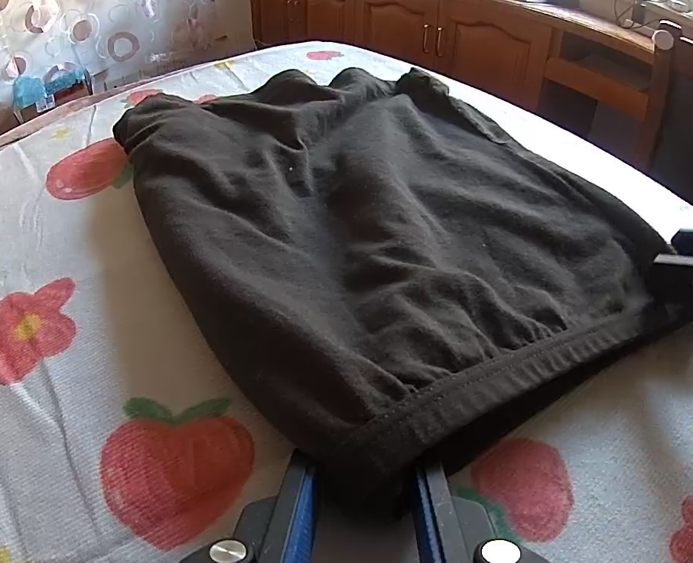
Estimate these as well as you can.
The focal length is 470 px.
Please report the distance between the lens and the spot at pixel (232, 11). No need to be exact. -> Maybe 181 cm.
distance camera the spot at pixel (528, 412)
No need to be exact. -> Roughly 14 cm.
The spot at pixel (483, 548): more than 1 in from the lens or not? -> Yes
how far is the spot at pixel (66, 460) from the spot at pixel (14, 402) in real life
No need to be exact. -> They're about 4 cm apart.
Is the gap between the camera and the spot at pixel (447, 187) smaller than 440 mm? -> Yes
